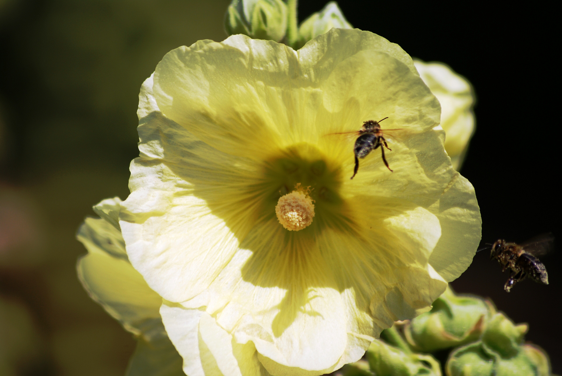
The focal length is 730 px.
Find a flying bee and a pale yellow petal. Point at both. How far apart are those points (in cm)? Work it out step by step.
Flying bee: at (522, 259), depth ≈ 16.7 cm
Pale yellow petal: at (115, 276), depth ≈ 17.5 cm
Difference across the image ≈ 9.5 cm
Depth difference = 17.5 - 16.7 = 0.8 cm
Distance = sqrt(difference across the image^2 + depth difference^2) = sqrt(9.5^2 + 0.8^2) = 9.5 cm
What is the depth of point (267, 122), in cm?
15.5
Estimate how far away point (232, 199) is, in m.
0.17
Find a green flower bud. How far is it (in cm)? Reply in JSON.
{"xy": [448, 322], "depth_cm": 16.6}
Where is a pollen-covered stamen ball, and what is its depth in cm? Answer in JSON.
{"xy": [295, 210], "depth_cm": 16.4}
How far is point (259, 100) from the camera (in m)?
0.15
